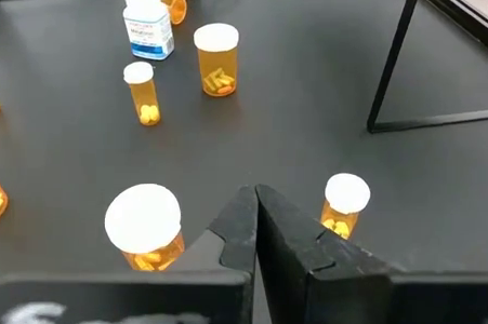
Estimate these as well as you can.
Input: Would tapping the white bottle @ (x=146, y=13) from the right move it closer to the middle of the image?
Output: no
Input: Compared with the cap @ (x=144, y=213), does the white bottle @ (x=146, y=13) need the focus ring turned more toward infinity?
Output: yes
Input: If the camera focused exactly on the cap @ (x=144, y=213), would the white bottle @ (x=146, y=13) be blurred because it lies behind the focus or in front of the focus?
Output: behind the focus
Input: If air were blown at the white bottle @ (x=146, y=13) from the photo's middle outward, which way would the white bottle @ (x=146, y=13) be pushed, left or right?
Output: left
